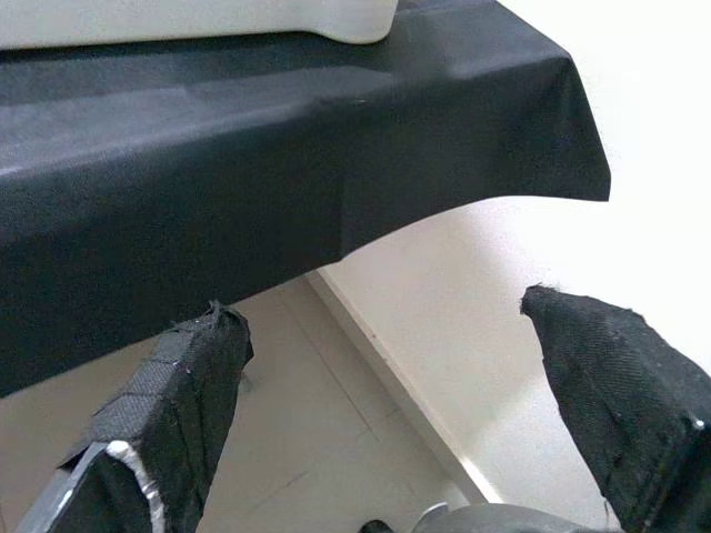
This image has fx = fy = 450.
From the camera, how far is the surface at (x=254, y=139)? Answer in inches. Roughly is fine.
8 in

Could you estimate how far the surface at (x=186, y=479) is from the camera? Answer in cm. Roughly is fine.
7 cm

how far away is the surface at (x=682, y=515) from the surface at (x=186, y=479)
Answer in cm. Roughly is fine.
8 cm

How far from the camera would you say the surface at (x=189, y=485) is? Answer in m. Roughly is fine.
0.07 m

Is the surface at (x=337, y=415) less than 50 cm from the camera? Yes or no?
no

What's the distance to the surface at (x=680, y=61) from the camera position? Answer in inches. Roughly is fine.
13 in

